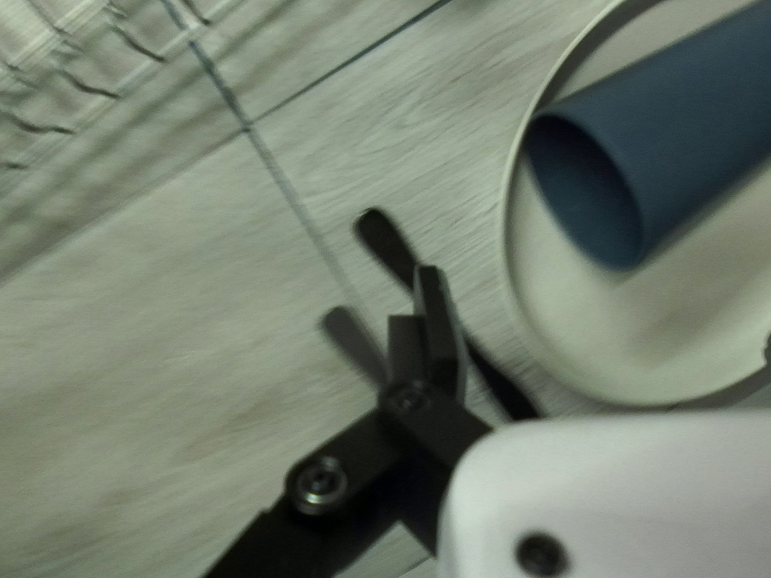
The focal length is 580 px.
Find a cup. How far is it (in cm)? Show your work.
Location: (702, 117)
Opposite edges: (658, 51), (753, 167)
Size in the image = √((753 - 658)² + (167 - 51)²) = 150 px
Real size ≈ 7.7 cm
Distance = focal length × real size / size in the image = 580 × 7.7 / 150 = 29.8 cm
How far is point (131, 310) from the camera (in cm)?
31.3
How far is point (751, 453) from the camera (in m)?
0.079
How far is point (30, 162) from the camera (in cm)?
28.1
